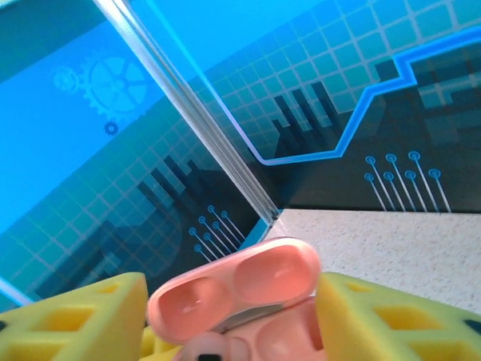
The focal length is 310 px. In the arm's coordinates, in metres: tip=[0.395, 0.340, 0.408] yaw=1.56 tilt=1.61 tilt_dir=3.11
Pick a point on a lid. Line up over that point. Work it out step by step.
Lid: at (237, 286)
Where the gripper would land: (262, 324)
Gap right in the image ≈ -0.002 m
Gap up in the image ≈ 0.008 m
Image right, in the arm's axes = (cos(yaw), sin(yaw)) = (cos(1.56), sin(1.56)) = (0.011, 1.000)
Image up, in the arm's axes = (-sin(yaw), cos(yaw)) = (-1.000, 0.011)
Move = gap right · image right + gap up · image up = -0.002 · (0.011, 1.000) + 0.008 · (-1.000, 0.011) = (-0.008, -0.002) m
Goal = tip + move = (0.395, 0.340) + (-0.008, -0.002) = (0.387, 0.338) m
Length of the move = √((-0.008)² + (-0.002)²) = 0.008 m
Lined up before moving (within 0.02 m)? 0.008 < 0.02, so yes
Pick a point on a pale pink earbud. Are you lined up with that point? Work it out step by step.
Pale pink earbud: at (209, 349)
Where the gripper would land: (262, 324)
Gap right in the image ≈ -0.016 m
Gap up in the image ≈ -0.005 m
Image right, in the arm's axes = (cos(yaw), sin(yaw)) = (cos(1.56), sin(1.56)) = (0.011, 1.000)
Image up, in the arm's axes = (-sin(yaw), cos(yaw)) = (-1.000, 0.011)
Move = gap right · image right + gap up · image up = -0.016 · (0.011, 1.000) + (-0.005) · (-1.000, 0.011) = (0.005, -0.016) m
Goal = tip + move = (0.395, 0.340) + (0.005, -0.016) = (0.400, 0.324) m
Length of the move = √(0.005² + (-0.016)²) = 0.017 m
Lined up (within 0.02 m)? 0.017 < 0.02, so yes
